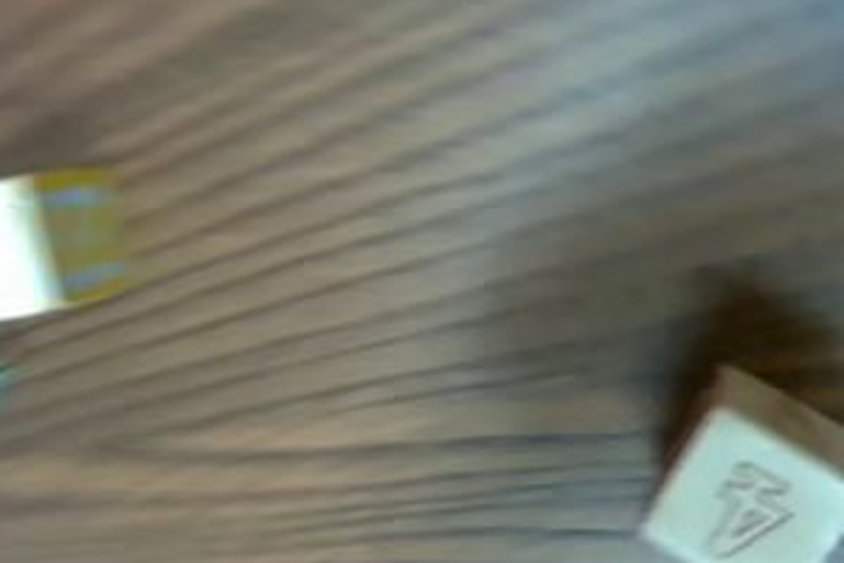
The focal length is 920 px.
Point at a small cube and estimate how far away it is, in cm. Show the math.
Position in the image: (761, 496)
Endpoints: (682, 448), (838, 537)
Size in the image = sqrt((838 - 682)^2 + (537 - 448)^2) = 180 px
Physical size: about 3.0 cm
Distance from the camera = focal length * physical size / size in the image = 920 * 3.0 / 180 = 15.3 cm
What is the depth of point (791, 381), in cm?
18.2
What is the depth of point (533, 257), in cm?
19.1
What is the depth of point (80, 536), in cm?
24.7
